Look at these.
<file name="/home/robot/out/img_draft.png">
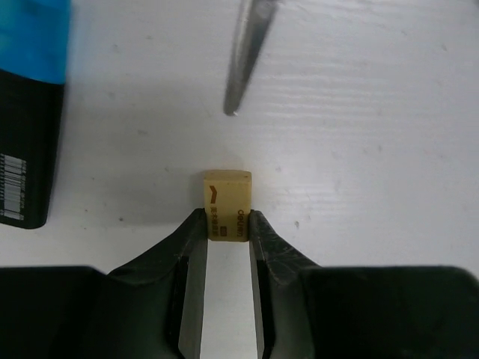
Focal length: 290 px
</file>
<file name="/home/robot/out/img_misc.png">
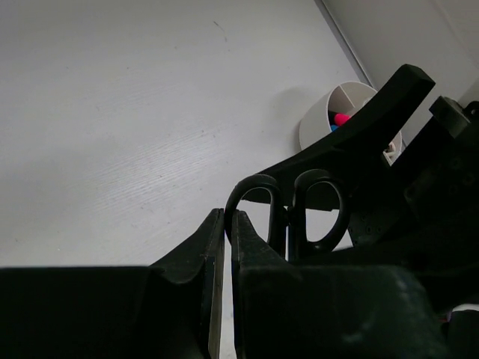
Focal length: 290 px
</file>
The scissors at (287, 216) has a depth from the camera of 0.150 meters.
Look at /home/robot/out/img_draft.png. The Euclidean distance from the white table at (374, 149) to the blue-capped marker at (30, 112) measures 0.155 meters.
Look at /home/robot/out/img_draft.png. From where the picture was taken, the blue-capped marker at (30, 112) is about 0.116 meters away.
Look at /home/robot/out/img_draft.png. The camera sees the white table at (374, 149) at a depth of 0.147 meters.
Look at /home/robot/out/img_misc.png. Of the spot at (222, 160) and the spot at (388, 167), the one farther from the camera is the spot at (222, 160).
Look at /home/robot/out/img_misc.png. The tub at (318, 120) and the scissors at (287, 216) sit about 0.315 meters from each other.
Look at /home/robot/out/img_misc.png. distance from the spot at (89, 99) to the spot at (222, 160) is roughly 0.197 meters
